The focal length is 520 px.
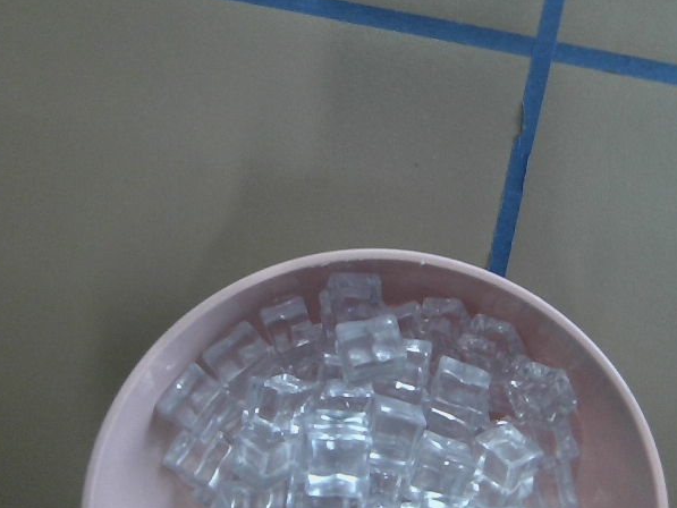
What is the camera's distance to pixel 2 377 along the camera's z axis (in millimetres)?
284

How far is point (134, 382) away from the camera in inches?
6.97

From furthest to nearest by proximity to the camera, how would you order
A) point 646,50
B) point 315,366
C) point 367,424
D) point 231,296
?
point 646,50 → point 315,366 → point 367,424 → point 231,296

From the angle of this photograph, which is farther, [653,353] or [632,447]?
[653,353]

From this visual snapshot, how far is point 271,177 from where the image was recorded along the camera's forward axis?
0.888 feet

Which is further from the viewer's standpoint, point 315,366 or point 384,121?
point 384,121

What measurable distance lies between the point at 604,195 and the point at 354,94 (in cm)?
13.8

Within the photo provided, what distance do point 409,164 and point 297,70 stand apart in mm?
75

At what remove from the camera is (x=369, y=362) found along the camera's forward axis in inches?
7.97

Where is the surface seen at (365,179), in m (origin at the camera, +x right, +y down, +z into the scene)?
(0.014, -0.038, 0.269)

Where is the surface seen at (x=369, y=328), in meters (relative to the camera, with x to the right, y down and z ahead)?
(0.012, 0.029, 0.201)

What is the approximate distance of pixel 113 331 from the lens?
11.01 inches

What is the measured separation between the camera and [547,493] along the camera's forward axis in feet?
0.722

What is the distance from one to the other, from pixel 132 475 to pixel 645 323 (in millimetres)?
253

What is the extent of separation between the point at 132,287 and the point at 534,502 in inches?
8.55

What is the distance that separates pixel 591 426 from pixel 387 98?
0.177 metres

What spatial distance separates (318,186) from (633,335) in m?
0.181

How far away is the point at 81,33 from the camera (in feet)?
0.883

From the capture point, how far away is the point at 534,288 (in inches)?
10.64

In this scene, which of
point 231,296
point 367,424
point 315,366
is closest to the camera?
point 231,296

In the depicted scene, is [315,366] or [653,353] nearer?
[315,366]

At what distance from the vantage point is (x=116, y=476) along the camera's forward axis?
19.3 centimetres

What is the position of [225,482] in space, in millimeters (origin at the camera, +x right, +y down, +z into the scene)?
(-49, 99, 228)
